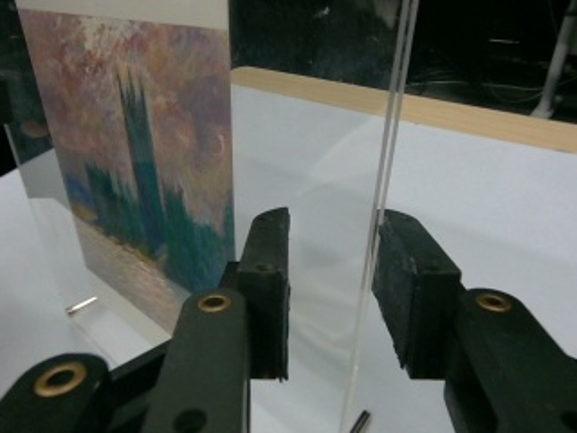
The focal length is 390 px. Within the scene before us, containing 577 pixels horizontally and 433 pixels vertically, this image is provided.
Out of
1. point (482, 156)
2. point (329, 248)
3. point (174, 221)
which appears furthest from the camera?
point (482, 156)

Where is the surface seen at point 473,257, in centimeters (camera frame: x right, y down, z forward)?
(14.2, 3.1, 29.6)

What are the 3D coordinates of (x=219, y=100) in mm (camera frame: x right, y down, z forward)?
(-21, -35, 117)

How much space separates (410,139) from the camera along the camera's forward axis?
0.43 metres

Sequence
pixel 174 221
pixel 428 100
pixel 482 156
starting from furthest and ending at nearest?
pixel 428 100 → pixel 482 156 → pixel 174 221

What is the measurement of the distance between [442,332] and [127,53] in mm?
142

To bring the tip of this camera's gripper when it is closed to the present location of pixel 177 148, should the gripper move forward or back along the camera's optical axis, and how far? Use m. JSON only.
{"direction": "forward", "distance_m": 0.038}

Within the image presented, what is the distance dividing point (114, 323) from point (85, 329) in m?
0.02

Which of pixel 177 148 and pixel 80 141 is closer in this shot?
pixel 177 148

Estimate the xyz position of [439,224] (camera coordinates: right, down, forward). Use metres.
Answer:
(0.127, 0.007, 0.327)

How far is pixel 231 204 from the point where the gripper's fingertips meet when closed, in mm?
40

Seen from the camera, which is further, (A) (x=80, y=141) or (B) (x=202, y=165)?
(A) (x=80, y=141)

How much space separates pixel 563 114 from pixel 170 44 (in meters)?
1.80

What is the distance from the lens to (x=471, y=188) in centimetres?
35.4

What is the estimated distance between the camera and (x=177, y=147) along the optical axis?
0.489ft

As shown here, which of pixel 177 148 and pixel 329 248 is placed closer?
pixel 329 248

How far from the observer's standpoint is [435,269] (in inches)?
2.89

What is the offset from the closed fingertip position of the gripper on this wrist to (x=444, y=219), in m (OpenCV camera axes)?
(0.121, -0.004, 0.219)

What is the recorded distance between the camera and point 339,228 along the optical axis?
0.10 m

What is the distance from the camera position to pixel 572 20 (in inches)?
49.60

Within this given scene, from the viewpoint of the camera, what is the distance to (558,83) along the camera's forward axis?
55.74 inches

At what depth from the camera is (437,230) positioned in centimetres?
32.3

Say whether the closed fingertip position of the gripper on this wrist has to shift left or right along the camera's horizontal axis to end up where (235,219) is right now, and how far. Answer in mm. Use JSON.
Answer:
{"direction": "left", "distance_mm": 30}

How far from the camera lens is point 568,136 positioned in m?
0.42

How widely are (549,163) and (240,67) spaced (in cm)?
36.3

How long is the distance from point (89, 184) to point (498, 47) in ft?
6.55
